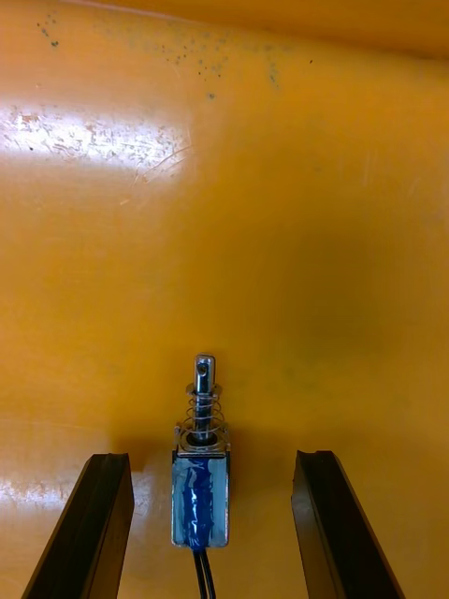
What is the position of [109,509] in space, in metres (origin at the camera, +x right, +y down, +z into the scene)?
(-0.024, 0.049, 0.081)

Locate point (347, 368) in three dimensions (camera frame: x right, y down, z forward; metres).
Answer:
(0.038, 0.022, 0.104)

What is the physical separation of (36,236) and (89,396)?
4.6cm

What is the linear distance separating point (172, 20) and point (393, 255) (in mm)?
80

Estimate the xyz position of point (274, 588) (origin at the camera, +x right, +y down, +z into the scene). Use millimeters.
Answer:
(20, 99, 120)

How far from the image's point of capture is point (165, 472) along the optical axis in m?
0.110

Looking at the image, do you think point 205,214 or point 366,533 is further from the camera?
point 205,214

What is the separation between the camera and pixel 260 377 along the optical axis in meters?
0.104

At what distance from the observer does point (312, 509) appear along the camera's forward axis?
0.081 metres

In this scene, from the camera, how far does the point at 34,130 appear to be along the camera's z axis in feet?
0.292

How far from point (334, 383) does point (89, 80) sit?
102 mm

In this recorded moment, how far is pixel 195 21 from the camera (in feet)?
0.277

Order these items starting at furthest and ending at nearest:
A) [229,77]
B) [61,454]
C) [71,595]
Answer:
1. [61,454]
2. [229,77]
3. [71,595]

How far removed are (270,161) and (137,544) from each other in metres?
0.122

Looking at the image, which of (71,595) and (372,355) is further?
(372,355)

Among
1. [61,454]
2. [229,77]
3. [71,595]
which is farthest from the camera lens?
[61,454]

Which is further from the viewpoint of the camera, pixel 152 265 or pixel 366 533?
pixel 152 265

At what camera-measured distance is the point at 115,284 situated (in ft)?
0.320

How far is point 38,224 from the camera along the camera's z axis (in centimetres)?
9.4

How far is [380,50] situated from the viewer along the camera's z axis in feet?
0.282

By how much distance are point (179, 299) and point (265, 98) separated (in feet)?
0.179

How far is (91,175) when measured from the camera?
0.300 feet
